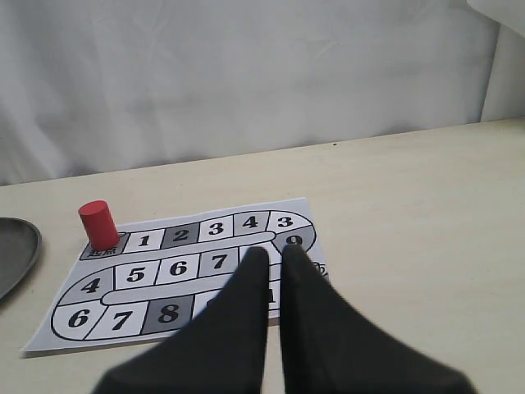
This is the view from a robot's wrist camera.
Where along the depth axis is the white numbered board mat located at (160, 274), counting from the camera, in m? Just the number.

0.455

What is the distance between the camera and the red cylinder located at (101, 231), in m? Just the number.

0.500

